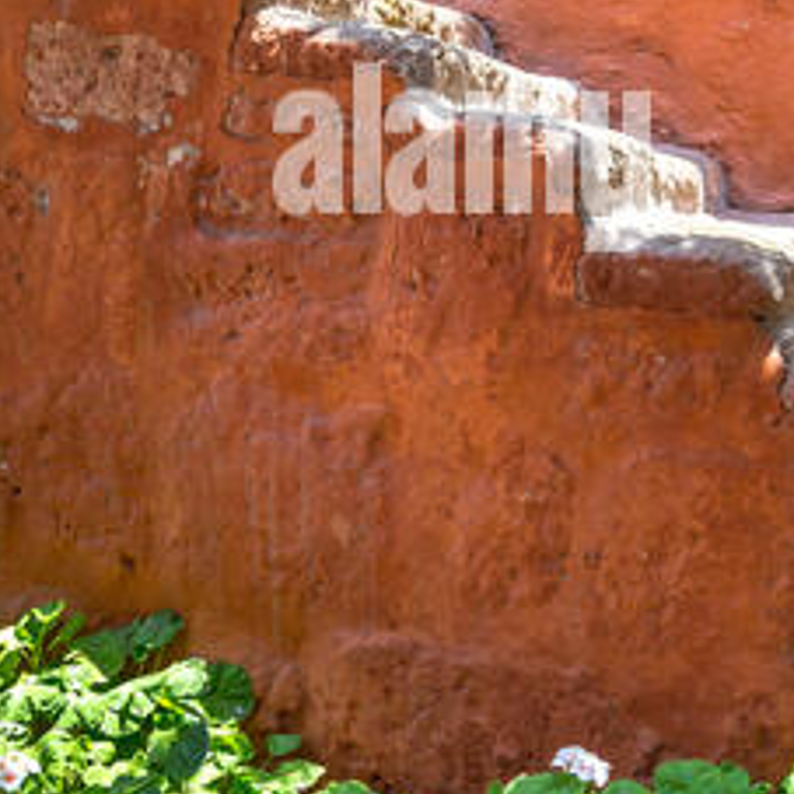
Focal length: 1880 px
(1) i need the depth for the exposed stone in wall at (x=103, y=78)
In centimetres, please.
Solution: The exposed stone in wall at (x=103, y=78) sits about 274.1 centimetres away.
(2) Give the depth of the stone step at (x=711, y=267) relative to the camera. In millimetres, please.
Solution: Looks like 2340 millimetres.
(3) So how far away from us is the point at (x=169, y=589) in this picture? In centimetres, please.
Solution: Its depth is about 267.1 centimetres.
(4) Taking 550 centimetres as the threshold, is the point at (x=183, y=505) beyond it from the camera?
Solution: no
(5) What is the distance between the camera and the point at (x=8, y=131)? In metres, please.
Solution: Estimated at 2.805 metres.
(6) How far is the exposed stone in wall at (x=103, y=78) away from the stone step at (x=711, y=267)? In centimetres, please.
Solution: Looks like 96.3 centimetres.
